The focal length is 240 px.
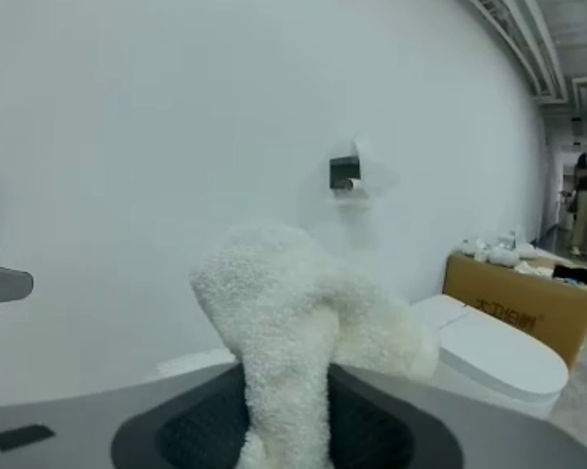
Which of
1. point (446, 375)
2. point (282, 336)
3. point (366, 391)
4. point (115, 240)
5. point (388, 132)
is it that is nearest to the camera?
point (366, 391)

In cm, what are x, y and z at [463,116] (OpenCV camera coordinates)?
(101.1, -71.0, 119.1)

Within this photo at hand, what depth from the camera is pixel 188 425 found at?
5.7 centimetres

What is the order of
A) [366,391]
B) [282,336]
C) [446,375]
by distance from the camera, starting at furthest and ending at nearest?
[446,375]
[282,336]
[366,391]

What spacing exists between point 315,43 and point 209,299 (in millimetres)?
909

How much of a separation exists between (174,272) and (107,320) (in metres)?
0.232

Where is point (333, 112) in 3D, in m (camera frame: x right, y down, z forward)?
(0.135, -0.417, 0.767)

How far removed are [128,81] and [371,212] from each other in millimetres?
884

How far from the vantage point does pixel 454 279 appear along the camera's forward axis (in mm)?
1242

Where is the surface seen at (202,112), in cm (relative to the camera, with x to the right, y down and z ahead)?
(-23.8, -32.7, 57.8)

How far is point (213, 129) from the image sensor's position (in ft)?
1.971

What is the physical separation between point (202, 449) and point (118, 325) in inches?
26.61

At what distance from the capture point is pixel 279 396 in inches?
3.34

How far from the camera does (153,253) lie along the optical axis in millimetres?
571

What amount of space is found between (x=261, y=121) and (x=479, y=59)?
1.847 metres

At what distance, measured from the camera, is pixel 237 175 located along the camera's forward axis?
0.652m

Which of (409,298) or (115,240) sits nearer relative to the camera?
(115,240)

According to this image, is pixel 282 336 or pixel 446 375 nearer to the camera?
pixel 282 336

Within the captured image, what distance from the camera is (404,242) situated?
1.039 m

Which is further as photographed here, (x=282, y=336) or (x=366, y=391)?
(x=282, y=336)

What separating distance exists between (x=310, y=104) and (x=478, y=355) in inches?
39.92

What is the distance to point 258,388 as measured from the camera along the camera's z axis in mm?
87

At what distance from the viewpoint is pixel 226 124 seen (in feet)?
2.015
